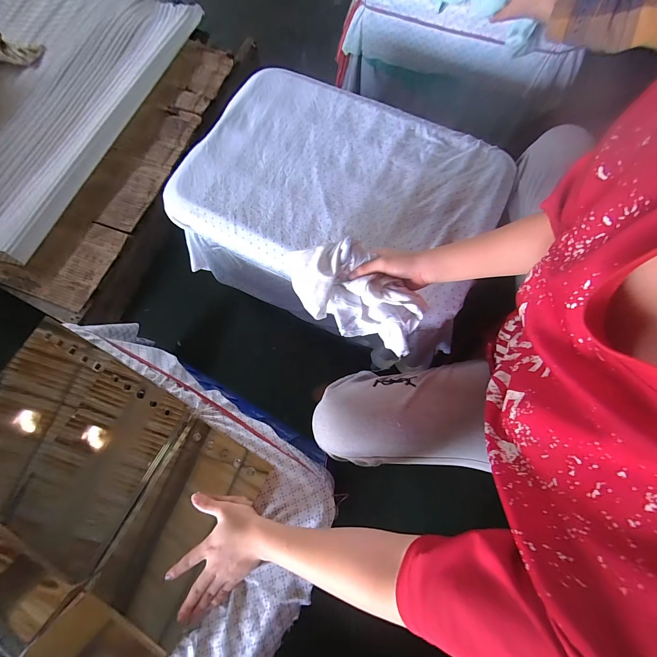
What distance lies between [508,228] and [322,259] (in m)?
0.248

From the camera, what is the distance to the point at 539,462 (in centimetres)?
23.1

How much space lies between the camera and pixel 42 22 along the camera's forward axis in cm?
103.2

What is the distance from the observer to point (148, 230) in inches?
34.78

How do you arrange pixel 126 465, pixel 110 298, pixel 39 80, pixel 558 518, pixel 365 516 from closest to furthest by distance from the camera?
pixel 558 518, pixel 126 465, pixel 365 516, pixel 110 298, pixel 39 80

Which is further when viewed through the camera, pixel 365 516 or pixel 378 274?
pixel 365 516

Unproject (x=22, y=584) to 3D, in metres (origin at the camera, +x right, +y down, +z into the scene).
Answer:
(-0.412, 0.344, 0.397)

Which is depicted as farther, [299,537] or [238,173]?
[238,173]

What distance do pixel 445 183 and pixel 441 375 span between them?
372 mm

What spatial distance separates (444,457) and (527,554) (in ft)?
0.846

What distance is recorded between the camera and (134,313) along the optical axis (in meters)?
0.965

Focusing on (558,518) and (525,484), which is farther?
(525,484)

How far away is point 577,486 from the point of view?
19.9 cm

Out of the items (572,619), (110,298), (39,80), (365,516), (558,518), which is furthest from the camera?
(39,80)

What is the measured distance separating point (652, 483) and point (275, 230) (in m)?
0.550

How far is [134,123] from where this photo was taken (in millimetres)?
956

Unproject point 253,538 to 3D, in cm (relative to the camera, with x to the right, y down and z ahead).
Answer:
(-9.9, 27.6, 38.8)

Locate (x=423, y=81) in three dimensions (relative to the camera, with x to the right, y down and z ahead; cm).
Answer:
(27.2, -70.5, 84.5)

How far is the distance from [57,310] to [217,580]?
0.796 m

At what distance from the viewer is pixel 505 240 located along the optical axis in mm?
381

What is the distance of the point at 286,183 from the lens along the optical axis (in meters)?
0.587

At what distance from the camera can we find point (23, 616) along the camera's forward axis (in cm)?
37.8

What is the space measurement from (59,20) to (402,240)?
1.513 metres
